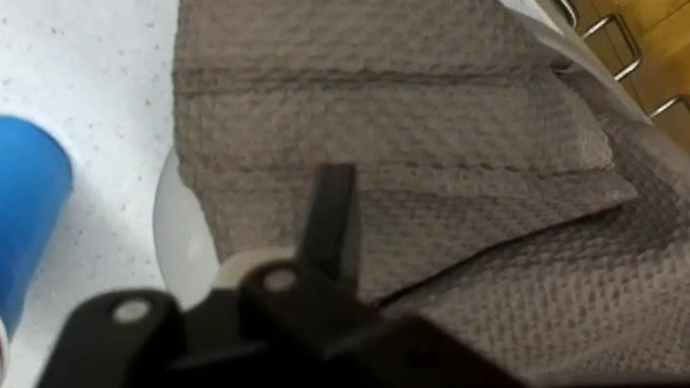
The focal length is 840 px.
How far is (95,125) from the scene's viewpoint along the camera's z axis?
0.41 m

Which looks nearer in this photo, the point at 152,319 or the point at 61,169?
the point at 152,319

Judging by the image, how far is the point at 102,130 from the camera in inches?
16.22

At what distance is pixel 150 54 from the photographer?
38.7 centimetres

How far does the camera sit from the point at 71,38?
38.6cm

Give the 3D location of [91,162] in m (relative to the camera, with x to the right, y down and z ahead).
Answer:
(-0.122, -0.016, 0.423)

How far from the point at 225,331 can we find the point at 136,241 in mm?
341

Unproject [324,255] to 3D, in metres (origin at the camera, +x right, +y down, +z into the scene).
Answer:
(-0.003, 0.009, 0.127)

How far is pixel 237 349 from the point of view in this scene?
112mm

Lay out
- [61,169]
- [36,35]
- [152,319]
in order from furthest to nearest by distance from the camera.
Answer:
[61,169], [36,35], [152,319]

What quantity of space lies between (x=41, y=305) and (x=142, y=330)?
0.40 m

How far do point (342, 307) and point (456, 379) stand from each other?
0.02m

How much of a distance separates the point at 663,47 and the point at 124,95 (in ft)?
3.50

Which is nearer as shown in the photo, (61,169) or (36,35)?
(36,35)

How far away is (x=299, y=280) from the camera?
0.382 feet

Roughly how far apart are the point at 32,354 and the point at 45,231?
138mm

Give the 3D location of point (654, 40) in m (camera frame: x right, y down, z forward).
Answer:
(0.486, -0.238, 1.258)

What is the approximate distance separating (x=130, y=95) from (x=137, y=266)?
101mm

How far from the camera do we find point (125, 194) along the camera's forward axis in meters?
0.43

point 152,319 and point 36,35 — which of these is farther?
point 36,35

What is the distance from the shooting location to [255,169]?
0.728 feet

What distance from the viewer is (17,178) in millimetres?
377

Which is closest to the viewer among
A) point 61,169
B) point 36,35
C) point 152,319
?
point 152,319
